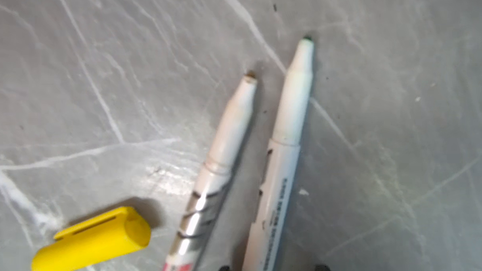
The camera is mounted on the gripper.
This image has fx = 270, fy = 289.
> Does a leftward nudge carry the yellow cap seen at (114, 234) toward the centre or away from the centre of the image? Return JSON.
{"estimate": "away from the centre"}
> One statement says the yellow cap seen at (114, 234) is right of the image centre; another says it is left. Which should be accepted, the first or the second? Return JSON.
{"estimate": "the second"}
